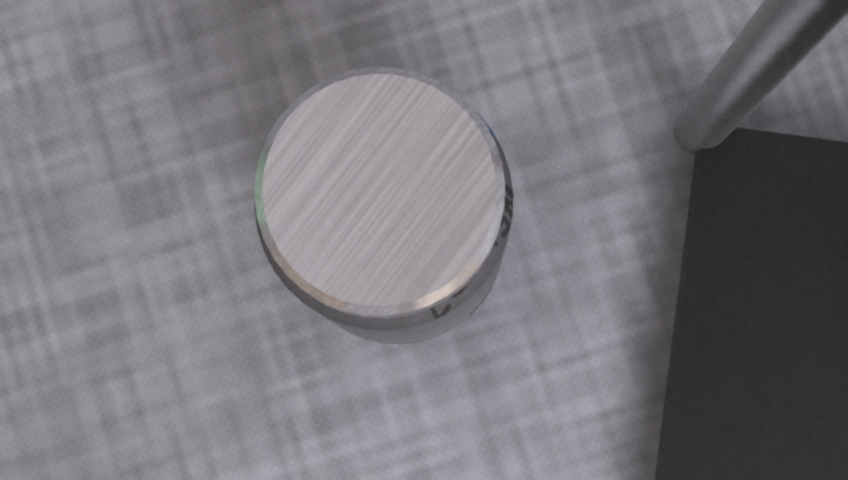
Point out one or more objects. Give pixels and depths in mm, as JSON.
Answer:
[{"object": "jar", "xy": [384, 204], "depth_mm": 339}]

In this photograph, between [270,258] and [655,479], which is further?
[655,479]

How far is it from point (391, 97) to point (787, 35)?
0.286ft

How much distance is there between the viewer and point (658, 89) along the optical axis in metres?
0.450

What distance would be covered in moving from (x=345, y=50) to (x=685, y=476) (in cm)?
15.6

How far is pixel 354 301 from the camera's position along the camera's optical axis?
33.7cm

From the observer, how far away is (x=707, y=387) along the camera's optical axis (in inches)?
16.90

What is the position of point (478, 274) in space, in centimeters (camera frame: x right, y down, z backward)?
(1.3, 0.8, -35.5)

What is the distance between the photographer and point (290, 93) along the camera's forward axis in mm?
453

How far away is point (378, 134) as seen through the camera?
1.118 feet

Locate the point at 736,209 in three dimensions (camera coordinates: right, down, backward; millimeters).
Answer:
(88, -9, -434)

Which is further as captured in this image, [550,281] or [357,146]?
[550,281]

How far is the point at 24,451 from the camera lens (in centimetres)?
44.4

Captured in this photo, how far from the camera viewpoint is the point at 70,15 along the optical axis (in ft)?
1.499

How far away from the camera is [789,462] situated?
42.7cm

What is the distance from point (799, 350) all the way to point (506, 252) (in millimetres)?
87

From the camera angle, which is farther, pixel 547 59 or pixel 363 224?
pixel 547 59

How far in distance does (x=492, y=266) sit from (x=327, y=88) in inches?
2.22
